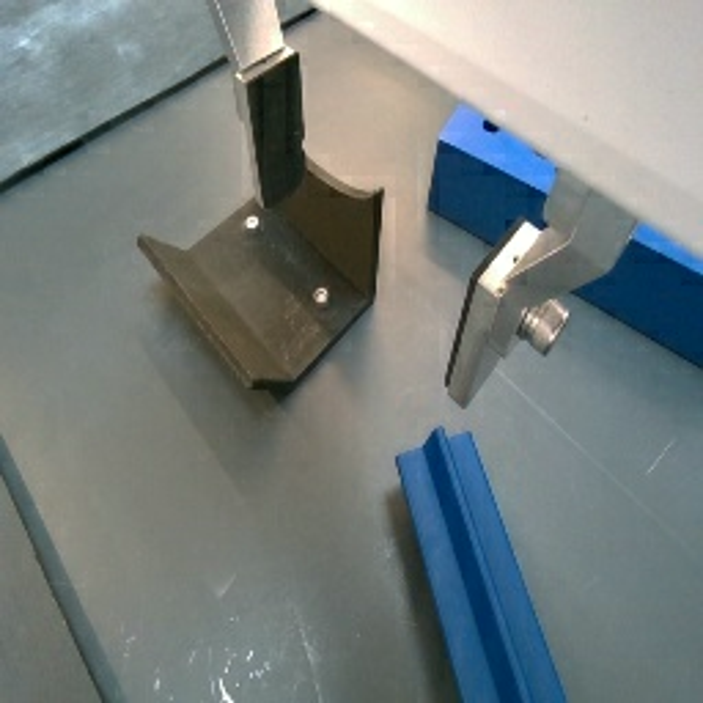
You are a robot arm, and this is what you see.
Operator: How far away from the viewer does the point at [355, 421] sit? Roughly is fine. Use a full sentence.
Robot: The distance from the camera to the point at [355, 421] comes out to 263mm.
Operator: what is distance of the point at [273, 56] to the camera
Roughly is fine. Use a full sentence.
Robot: The distance between the lens and the point at [273, 56] is 136mm.
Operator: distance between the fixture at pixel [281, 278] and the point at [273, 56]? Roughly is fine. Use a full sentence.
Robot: Measured point to point, the fixture at pixel [281, 278] and the point at [273, 56] are 172mm apart.
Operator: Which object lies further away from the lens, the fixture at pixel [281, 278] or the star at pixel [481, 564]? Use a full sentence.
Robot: In terms of distance to the camera, between the fixture at pixel [281, 278] and the star at pixel [481, 564] the larger belongs to the fixture.
